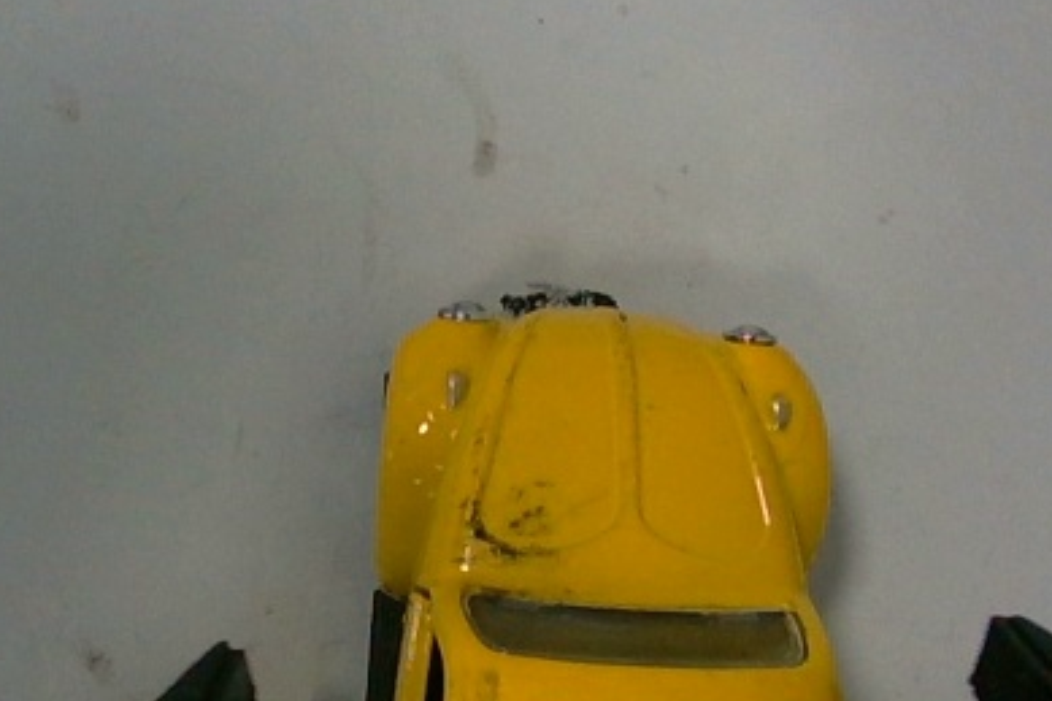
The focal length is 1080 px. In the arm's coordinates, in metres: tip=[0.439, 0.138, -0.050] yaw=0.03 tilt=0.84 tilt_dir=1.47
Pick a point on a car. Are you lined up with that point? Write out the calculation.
Car: pixel (604, 699)
Where the gripper would land if lowered vertically: (566, 655)
Gap right in the image ≈ 0.002 m
Gap up in the image ≈ -0.004 m
Image right, in the arm's axes = (cos(yaw), sin(yaw)) = (cos(0.03), sin(0.03)) = (1.000, 0.030)
Image up, in the arm's axes = (-sin(yaw), cos(yaw)) = (-0.030, 1.000)
Move = gap right × image right + gap up × image up = 0.002 × (1.000, 0.030) + (-0.004) × (-0.030, 1.000) = (0.002, -0.004) m
New position = tip + move = (0.439, 0.138) + (0.002, -0.004) = (0.441, 0.134) m
Length of the move = √(0.002² + (-0.004)²) = 0.004 m
Lined up (within 0.02 m)? 0.004 < 0.02, so yes
